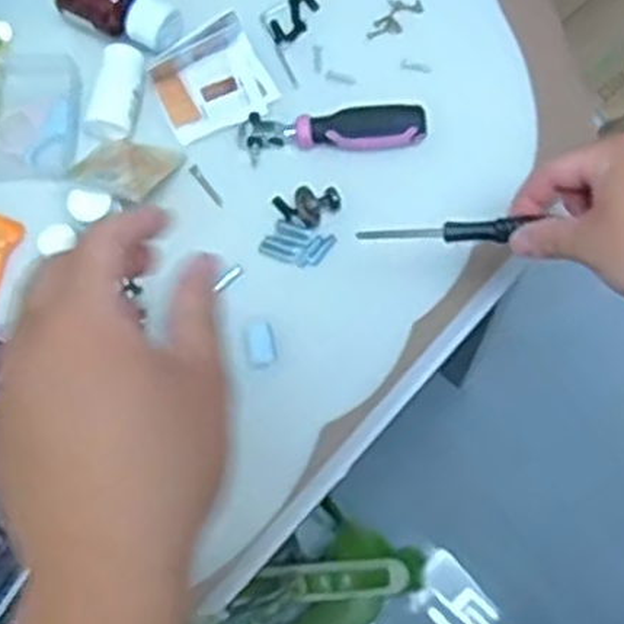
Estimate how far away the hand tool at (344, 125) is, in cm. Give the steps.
Opposite edges: (240, 133), (427, 124)
True span parallel to the image plane ≈ 12.5 cm
Apparent span = √((427 − 240)² + (133 − 124)²) = 187 px
Focal length ≈ 1020 px
Depth = focal length × true span ÷ apparent span = 1020 × 12.5 ÷ 187 = 68.2 cm
